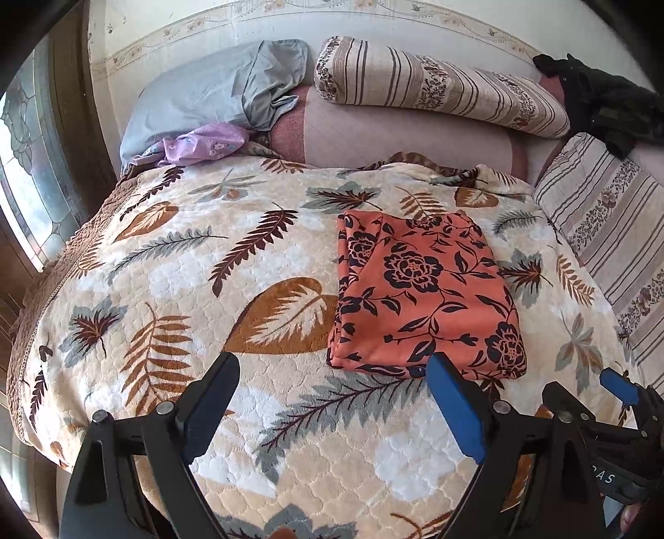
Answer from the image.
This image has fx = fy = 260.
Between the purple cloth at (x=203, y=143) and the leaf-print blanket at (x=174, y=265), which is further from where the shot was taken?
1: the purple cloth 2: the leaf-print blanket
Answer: 1
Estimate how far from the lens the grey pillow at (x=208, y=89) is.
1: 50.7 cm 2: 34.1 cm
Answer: 1
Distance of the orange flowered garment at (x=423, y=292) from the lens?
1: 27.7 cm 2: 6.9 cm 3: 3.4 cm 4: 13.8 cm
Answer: 1
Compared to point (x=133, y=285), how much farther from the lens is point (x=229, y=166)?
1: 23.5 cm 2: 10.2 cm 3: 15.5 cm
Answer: 1
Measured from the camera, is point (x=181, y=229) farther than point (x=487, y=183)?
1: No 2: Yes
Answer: 1
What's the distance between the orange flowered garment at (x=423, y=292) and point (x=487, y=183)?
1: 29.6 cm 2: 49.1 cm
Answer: 2
